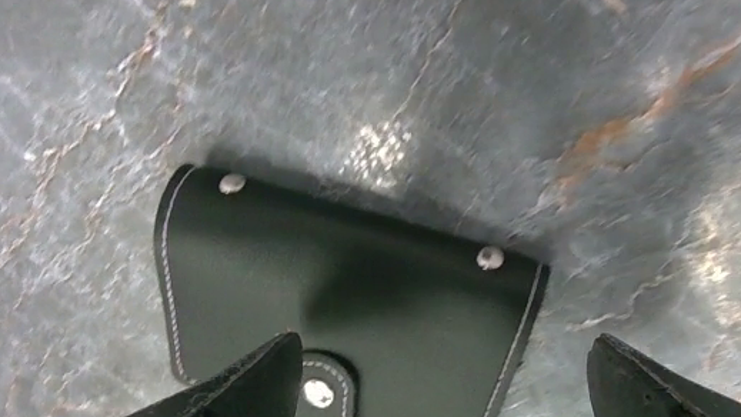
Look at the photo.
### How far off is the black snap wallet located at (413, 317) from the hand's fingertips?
~1.1cm

